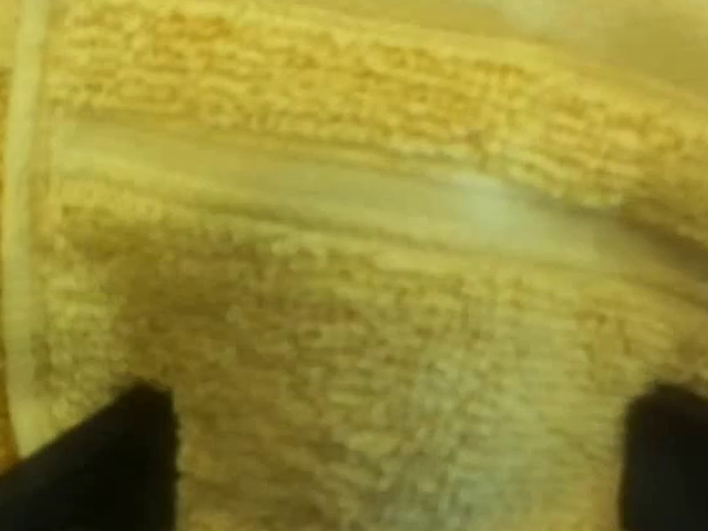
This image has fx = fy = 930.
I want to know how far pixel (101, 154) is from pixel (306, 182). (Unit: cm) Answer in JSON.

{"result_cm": 3.0}

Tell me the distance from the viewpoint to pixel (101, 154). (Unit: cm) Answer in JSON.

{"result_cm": 13.0}

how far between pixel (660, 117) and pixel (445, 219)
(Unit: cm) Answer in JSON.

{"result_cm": 3.1}

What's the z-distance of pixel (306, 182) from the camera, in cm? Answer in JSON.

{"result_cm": 13.2}

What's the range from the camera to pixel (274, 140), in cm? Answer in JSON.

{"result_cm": 13.1}

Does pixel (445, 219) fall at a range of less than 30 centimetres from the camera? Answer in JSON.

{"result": true}

